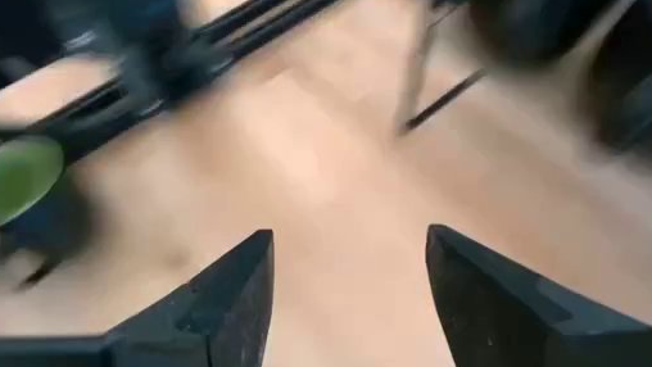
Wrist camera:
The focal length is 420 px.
Query: How far is the spot at pixel (280, 60) located from the spot at pixel (539, 344), in millimetres? Just the number.
Result: 547
Query: Give me the depth of the spot at pixel (539, 344). Answer in millimetres. Just the number.
Result: 64
Query: What's the z-distance of the spot at pixel (320, 259) from the camera, in millimetres? Just the number.
Result: 427
